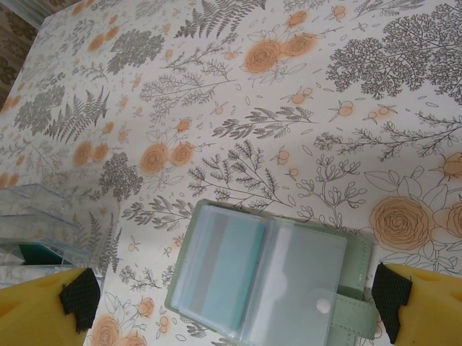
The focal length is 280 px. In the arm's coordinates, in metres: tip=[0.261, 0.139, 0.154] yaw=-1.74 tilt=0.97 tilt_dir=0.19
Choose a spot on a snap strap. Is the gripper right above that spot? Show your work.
Snap strap: pixel (339, 318)
Where the gripper would land: (320, 291)
Offset right in the picture ≈ 0.010 m
Offset up in the picture ≈ -0.017 m
Picture right, in the arm's axes = (cos(yaw), sin(yaw)) = (cos(-1.74), sin(-1.74)) = (-0.168, -0.986)
Picture up, in the arm's axes = (-sin(yaw), cos(yaw)) = (0.986, -0.168)
Move = offset right × picture right + offset up × picture up = 0.010 × (-0.168, -0.986) + (-0.017) × (0.986, -0.168) = (-0.018, -0.007) m
Target = tip + move = (0.261, 0.139) + (-0.018, -0.007) = (0.243, 0.132) m
Distance to move = √((-0.018)² + (-0.007)²) = 0.019 m
Lined up (within 0.02 m)? 0.019 < 0.02, so yes
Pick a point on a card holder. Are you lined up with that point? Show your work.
Card holder: pixel (289, 288)
Where the gripper would land: (320, 291)
Offset right in the picture ≈ -0.023 m
Offset up in the picture ≈ 0.003 m
Picture right, in the arm's axes = (cos(yaw), sin(yaw)) = (cos(-1.74), sin(-1.74)) = (-0.168, -0.986)
Picture up, in the arm's axes = (-sin(yaw), cos(yaw)) = (0.986, -0.168)
Move = offset right × picture right + offset up × picture up = -0.023 × (-0.168, -0.986) + 0.003 × (0.986, -0.168) = (0.007, 0.022) m
Target = tip + move = (0.261, 0.139) + (0.007, 0.022) = (0.268, 0.161) m
Distance to move = √(0.007² + 0.022²) = 0.023 m
Lined up (within 0.02 m)? 0.023 ≥ 0.02, so no
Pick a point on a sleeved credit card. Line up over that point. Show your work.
Sleeved credit card: pixel (221, 270)
Where the gripper would land: (320, 291)
Offset right in the picture ≈ -0.078 m
Offset up in the picture ≈ 0.019 m
Picture right, in the arm's axes = (cos(yaw), sin(yaw)) = (cos(-1.74), sin(-1.74)) = (-0.168, -0.986)
Picture up, in the arm's axes = (-sin(yaw), cos(yaw)) = (0.986, -0.168)
Move = offset right × picture right + offset up × picture up = -0.078 × (-0.168, -0.986) + 0.019 × (0.986, -0.168) = (0.032, 0.074) m
Target = tip + move = (0.261, 0.139) + (0.032, 0.074) = (0.293, 0.213) m
Distance to move = √(0.032² + 0.074²) = 0.081 m
Lined up before moving (within 0.02 m)? 0.081 ≥ 0.02, so no
